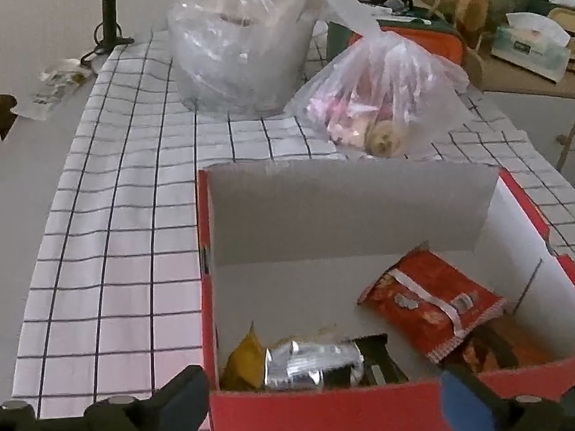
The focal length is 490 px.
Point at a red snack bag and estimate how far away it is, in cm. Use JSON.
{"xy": [429, 302], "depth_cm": 39.4}
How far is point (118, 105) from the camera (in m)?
0.648
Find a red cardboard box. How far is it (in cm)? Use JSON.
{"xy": [332, 420], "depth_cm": 27.0}
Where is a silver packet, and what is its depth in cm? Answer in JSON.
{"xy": [312, 364], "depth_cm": 22.9}
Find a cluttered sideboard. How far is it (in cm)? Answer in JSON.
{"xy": [562, 89], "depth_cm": 89.4}
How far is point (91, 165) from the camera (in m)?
0.542
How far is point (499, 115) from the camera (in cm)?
75.6
